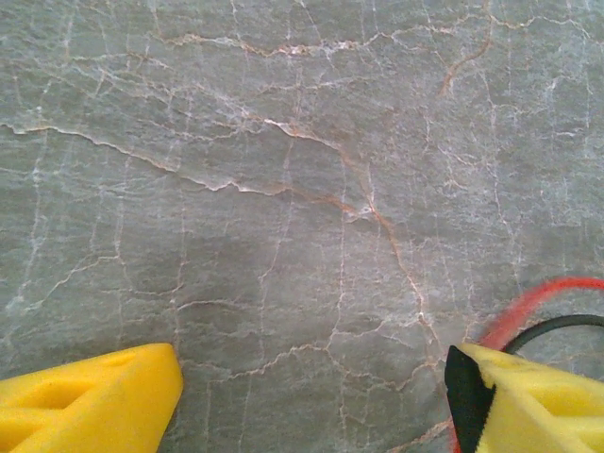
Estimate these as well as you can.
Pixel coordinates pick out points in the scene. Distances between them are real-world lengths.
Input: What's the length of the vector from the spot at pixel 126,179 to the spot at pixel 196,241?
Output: about 0.024 meters
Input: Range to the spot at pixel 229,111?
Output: about 0.106 meters
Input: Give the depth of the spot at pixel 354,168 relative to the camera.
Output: about 0.114 meters
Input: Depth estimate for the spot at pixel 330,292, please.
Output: about 0.108 meters
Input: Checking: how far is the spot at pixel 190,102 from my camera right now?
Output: about 0.104 meters
